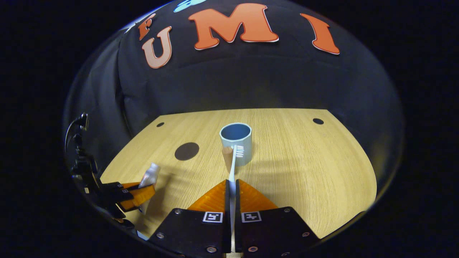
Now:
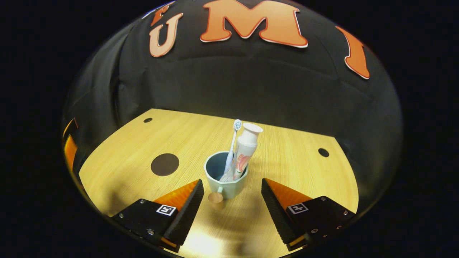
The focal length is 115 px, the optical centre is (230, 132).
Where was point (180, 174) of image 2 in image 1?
[202, 154]
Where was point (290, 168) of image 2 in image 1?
[291, 135]
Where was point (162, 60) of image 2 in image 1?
[162, 70]
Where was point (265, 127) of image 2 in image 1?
[263, 110]
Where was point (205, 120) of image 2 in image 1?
[212, 114]
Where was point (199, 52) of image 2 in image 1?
[196, 59]
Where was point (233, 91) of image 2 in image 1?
[230, 86]
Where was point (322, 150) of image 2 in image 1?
[317, 119]
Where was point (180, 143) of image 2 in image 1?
[195, 133]
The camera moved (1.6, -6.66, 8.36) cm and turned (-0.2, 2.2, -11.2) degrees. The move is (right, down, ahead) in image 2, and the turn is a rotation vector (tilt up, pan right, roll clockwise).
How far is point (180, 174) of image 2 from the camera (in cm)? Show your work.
Match in image 1: (202, 154)
Lens distortion: too large to triangulate
Depth ~ 26.1 cm
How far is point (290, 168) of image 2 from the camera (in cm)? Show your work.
Match in image 1: (291, 135)
Lens distortion: too large to triangulate
Depth ~ 28.6 cm
